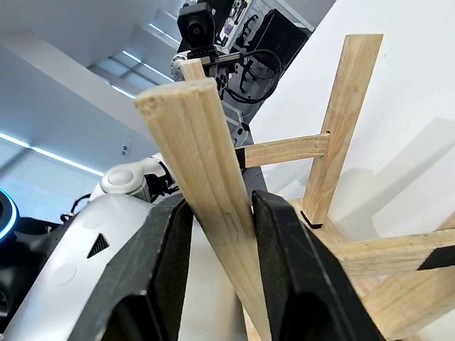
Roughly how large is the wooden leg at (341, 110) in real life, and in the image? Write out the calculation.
True size ≈ 20.8 cm
Endpoints: (309, 220), (364, 35)
Size in pixels = √((364 − 309)² + (220 − 35)²) = 193 px
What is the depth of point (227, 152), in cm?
7.7
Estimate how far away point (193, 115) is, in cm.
7.1
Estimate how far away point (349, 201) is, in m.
0.299
